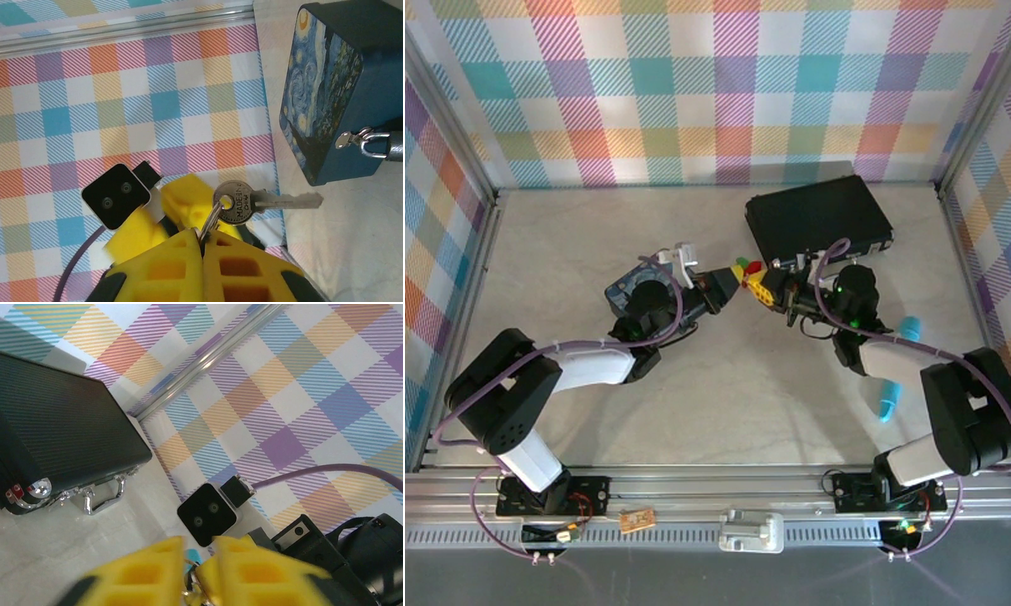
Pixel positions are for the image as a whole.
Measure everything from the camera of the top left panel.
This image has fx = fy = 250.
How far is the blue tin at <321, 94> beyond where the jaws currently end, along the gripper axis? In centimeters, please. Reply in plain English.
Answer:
The axial distance from the jaws to the blue tin at <321, 94> is 17.9 cm.
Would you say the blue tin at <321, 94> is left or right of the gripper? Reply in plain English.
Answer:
To center on the blue tin at <321, 94>, the arm must translate right.
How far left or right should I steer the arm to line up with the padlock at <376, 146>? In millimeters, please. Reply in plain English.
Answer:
The lateral shift required before the jaws line up with the padlock at <376, 146> is 170 mm to the right.
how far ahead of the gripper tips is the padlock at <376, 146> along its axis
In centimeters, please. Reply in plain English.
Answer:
Ignoring sideways offset, the padlock at <376, 146> is ahead of the fingertips along the gripper's axis by 14.8 cm.
